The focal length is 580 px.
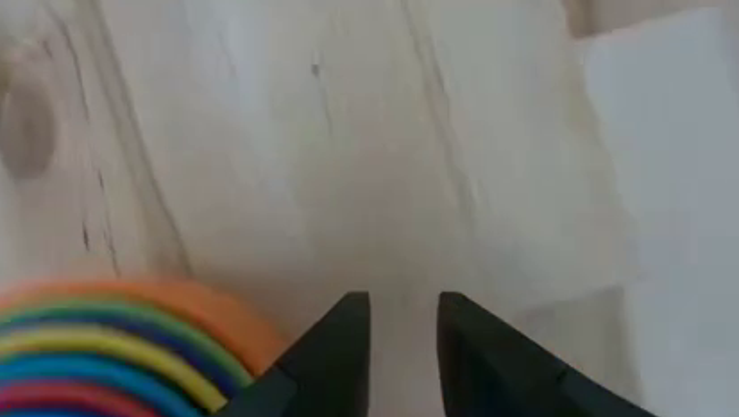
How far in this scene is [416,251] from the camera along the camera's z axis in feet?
0.527

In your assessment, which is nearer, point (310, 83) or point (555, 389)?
point (555, 389)

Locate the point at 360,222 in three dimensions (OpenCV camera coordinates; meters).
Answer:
(-0.003, 0.004, 0.160)

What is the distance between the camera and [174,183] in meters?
0.158

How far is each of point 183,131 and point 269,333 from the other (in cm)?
6.0

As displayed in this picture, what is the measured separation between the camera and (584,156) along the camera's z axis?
0.536 feet

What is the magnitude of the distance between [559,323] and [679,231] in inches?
1.68

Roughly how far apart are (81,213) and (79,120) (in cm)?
2.6

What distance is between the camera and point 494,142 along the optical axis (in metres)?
0.162

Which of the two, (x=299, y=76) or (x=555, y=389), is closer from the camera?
(x=555, y=389)

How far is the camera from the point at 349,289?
160mm

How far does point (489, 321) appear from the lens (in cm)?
9.2

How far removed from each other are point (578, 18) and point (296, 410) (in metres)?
0.143

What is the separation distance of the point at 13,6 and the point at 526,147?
0.147m

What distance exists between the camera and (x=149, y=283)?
0.156 meters

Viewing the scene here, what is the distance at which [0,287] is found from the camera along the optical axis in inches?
6.10

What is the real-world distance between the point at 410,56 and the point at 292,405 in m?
0.119

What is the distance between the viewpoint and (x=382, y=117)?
161mm

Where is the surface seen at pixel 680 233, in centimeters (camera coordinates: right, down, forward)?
(8.8, 0.7, 16.4)

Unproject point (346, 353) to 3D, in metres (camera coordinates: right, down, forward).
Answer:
(-0.003, 0.020, 0.078)
